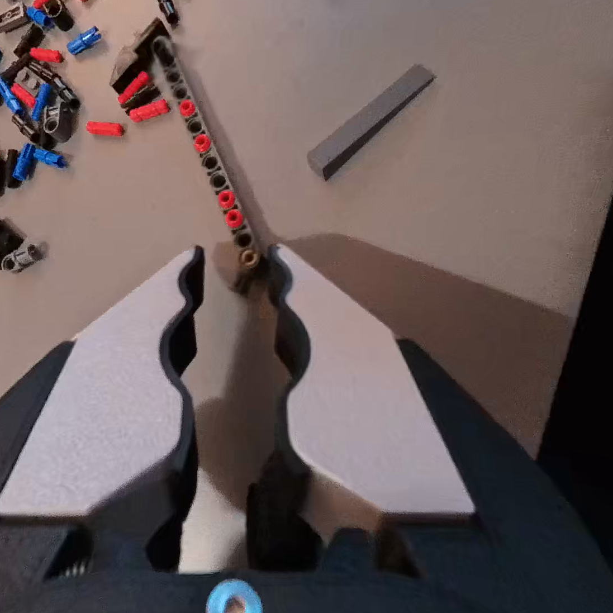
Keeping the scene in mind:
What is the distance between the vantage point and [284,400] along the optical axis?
3.18 inches

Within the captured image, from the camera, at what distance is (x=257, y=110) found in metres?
0.163

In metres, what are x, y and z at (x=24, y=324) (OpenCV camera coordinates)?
(-0.112, 0.007, 0.163)

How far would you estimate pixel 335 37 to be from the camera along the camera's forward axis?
0.538 feet

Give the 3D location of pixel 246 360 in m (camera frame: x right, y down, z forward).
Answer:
(-0.021, 0.018, 0.149)

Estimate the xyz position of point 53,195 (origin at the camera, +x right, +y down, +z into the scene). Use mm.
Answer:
(-105, -46, 170)

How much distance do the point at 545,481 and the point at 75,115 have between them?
0.198 m

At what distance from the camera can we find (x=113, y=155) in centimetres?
16.9

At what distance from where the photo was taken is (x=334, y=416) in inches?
3.12

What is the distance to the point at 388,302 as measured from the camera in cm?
14.7

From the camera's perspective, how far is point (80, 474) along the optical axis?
0.063 m

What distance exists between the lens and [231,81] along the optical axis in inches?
6.57

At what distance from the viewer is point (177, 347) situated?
98mm
